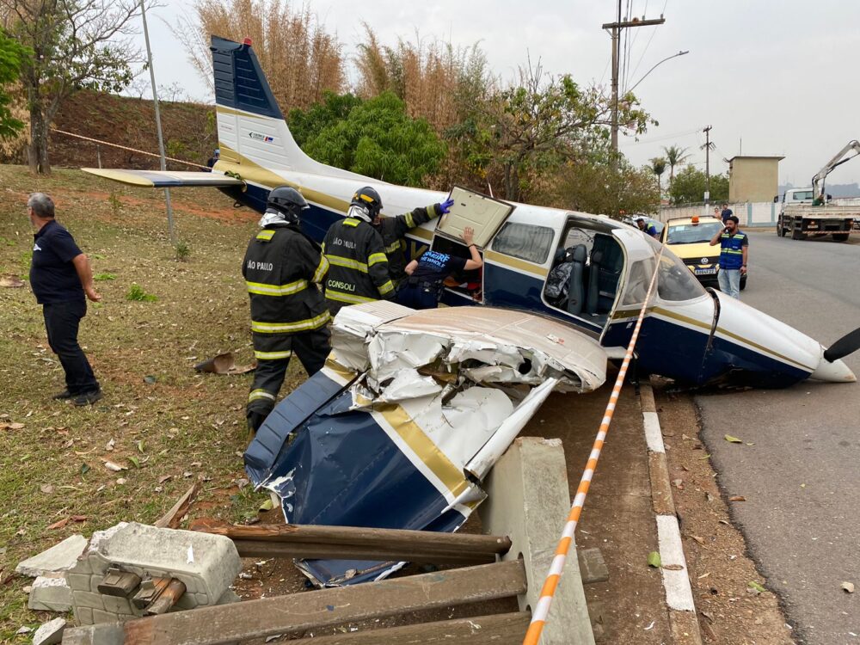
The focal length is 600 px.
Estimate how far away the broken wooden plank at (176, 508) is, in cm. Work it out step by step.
Opposite edges: (199, 485), (157, 527)
Physical size ≈ 31.6 cm
Apparent size = √((199 - 157)² + (527 - 485)²) = 59 px
Depth = focal length × physical size / apparent size = 600 × 31.6 / 59 = 321.4 cm
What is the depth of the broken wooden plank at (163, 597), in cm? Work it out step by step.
Opposite edges: (180, 580), (150, 615)
Physical size ≈ 17.9 cm
Apparent size = √((180 - 150)² + (615 - 580)²) = 46 px
Depth = focal length × physical size / apparent size = 600 × 17.9 / 46 = 233.5 cm
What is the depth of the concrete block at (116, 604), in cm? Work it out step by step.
Opposite edges: (103, 603), (130, 607)
Physical size ≈ 11.0 cm
Apparent size = √((130 - 103)² + (607 - 603)²) = 27 px
Depth = focal length × physical size / apparent size = 600 × 11.0 / 27 = 244.4 cm
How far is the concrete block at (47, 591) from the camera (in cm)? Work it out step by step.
Opposite edges: (29, 593), (70, 593)
Physical size ≈ 20.2 cm
Apparent size = 70 - 29 = 41 px
Depth = focal length × physical size / apparent size = 600 × 20.2 / 41 = 295.6 cm
